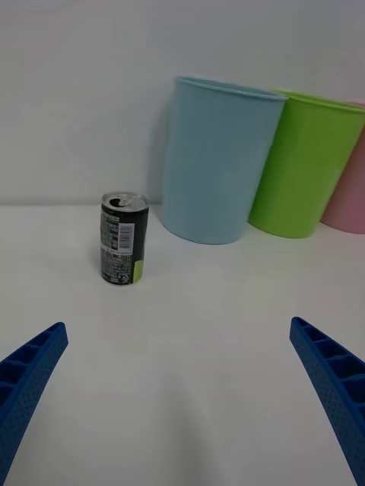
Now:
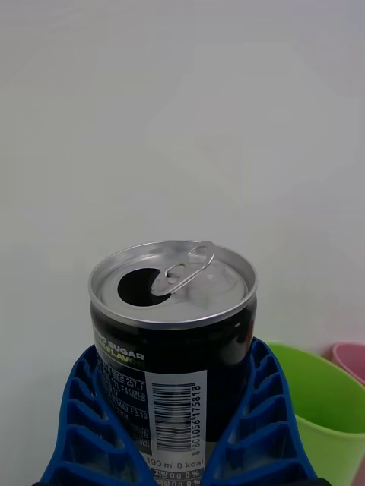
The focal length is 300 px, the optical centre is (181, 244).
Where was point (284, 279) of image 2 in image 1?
[306, 28]
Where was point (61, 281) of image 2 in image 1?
[134, 14]
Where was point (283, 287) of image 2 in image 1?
[305, 37]
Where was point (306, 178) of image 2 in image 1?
out of view
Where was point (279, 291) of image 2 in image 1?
[302, 42]
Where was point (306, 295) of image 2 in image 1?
[325, 48]
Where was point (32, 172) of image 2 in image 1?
out of view
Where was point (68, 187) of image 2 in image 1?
out of view
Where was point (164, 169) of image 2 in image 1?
out of view
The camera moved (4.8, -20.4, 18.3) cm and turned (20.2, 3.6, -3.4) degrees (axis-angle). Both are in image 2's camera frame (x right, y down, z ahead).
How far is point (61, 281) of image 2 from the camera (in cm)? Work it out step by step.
Match in image 1: (134, 14)
Lens distortion: small
Without the rotation = (134, 14) rotated by (-20.2, -3.6, 3.4) degrees = (133, 147)
Disparity in y = 147 - 281 = -134 px
Pixels from centre = 147 - 244 = -97 px
Depth = (focal length * move down - pixels from centre * move ahead) / disparity = (300 * (-20.4) - (-97) * 18.3) / (-134) = (-6120 - (-1775.1)) / (-134) = -4344.9 / (-134) = 32.4 cm
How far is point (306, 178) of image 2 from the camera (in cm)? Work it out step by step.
Match in image 1: out of view, so can't triangulate
Depth ~ 39.2 cm
